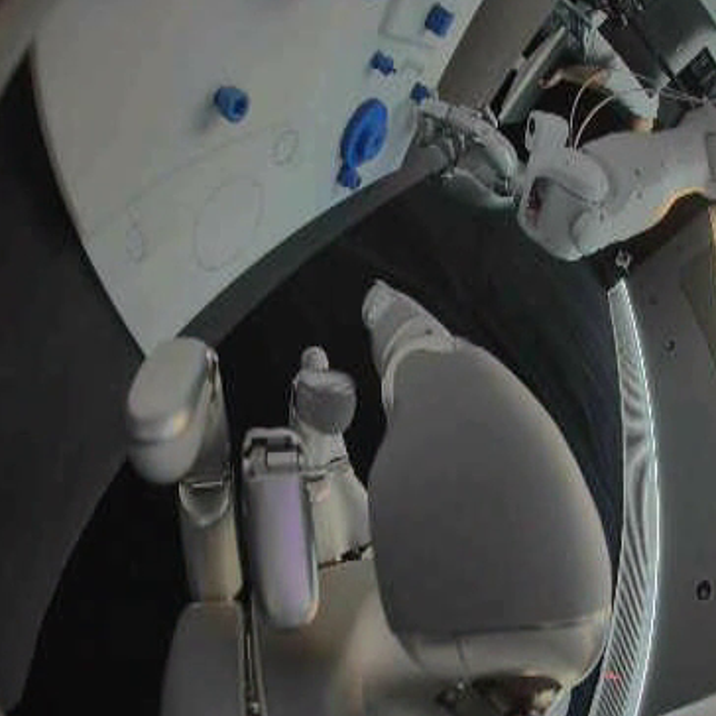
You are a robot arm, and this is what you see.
Estimate how far the point at column 264, row 164 lies from the point at column 264, row 221 in the physical scene. I need it in centimeters. -> 4.9 cm
Does the point at column 191, row 172 appear closer to the camera than the point at column 376, row 134 in this picture? -> yep
Depth-wise, which is further back, the point at column 229, row 185 or the point at column 264, row 221? -> the point at column 264, row 221
